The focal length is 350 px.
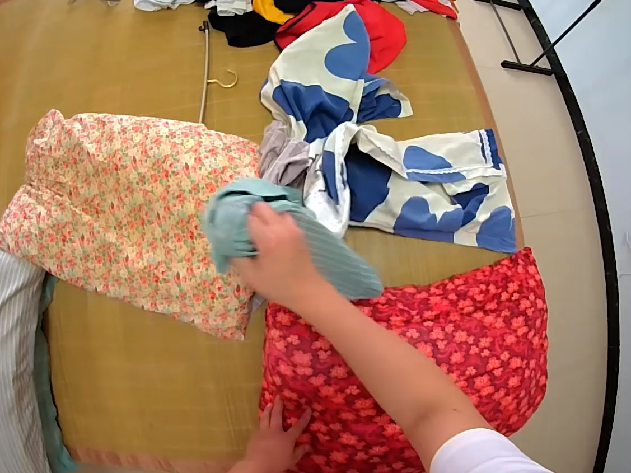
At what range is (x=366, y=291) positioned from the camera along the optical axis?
1.758 feet

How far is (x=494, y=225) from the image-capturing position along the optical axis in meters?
0.741

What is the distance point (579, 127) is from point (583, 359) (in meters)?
1.352

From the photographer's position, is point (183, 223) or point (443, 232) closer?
point (183, 223)

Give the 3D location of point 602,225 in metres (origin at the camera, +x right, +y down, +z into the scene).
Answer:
(1.550, -0.030, 1.383)

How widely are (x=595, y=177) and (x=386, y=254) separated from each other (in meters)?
1.570

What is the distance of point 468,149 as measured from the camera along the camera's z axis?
760 millimetres

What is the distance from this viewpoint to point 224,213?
0.363 m

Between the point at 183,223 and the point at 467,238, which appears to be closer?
the point at 183,223

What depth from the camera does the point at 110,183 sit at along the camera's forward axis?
602 millimetres

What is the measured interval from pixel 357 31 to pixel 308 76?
16.1cm

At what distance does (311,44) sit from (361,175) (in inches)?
12.31

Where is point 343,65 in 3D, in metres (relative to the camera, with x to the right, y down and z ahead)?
(0.063, -0.378, 0.697)

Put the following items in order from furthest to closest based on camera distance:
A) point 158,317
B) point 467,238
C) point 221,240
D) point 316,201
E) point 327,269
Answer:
1. point 467,238
2. point 158,317
3. point 316,201
4. point 327,269
5. point 221,240

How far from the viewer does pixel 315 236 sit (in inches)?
18.85

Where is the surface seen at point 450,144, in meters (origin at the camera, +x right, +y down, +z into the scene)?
(0.319, -0.215, 0.751)

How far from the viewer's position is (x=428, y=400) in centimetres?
32.1

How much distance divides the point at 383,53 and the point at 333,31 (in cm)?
16.7

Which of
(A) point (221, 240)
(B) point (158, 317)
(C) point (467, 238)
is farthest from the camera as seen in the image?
(C) point (467, 238)

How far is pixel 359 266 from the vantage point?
51.9 centimetres

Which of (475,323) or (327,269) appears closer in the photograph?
(327,269)

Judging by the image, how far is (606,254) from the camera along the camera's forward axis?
4.490 feet

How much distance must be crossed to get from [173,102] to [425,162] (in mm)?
610
